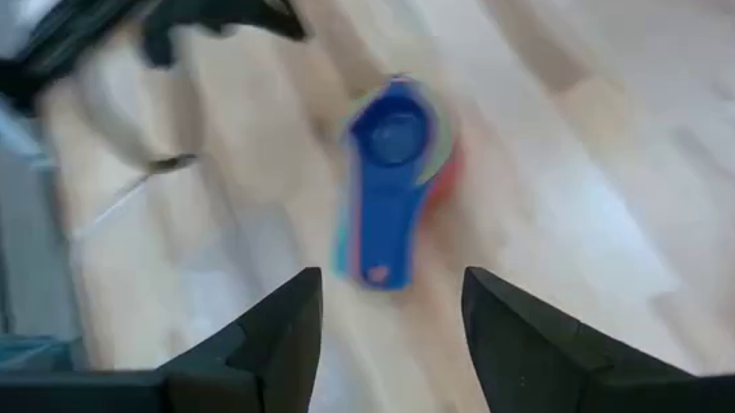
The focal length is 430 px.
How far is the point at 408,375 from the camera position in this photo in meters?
0.315

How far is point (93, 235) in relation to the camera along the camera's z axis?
1.504 ft

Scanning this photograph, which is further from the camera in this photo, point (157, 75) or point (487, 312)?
point (157, 75)

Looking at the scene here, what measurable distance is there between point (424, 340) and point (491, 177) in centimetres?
12.9

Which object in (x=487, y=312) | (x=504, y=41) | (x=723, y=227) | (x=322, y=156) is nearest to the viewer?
(x=487, y=312)

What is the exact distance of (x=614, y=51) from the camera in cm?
30.6

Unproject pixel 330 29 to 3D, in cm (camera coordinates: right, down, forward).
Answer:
(-3.4, -16.1, 39.6)

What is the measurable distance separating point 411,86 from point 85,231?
0.401 meters

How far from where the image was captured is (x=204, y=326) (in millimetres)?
386

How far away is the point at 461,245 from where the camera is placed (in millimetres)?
319

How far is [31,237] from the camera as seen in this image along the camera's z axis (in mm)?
500

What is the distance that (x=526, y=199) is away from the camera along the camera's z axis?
30.9 cm

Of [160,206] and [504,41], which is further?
[160,206]

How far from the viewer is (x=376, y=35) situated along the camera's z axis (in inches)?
14.85

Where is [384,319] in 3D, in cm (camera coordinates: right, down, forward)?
(1.3, 8.6, 32.9)

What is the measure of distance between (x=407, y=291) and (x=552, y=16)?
232mm

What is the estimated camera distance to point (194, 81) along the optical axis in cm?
44.5

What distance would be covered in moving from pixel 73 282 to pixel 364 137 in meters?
0.384

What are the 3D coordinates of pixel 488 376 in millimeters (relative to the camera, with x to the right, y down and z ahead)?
(25, 35, 90)

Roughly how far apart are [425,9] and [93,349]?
458 millimetres

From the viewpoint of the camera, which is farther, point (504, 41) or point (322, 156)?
point (322, 156)

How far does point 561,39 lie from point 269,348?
33.3cm

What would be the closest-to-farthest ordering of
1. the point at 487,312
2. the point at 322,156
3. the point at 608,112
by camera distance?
1. the point at 487,312
2. the point at 608,112
3. the point at 322,156
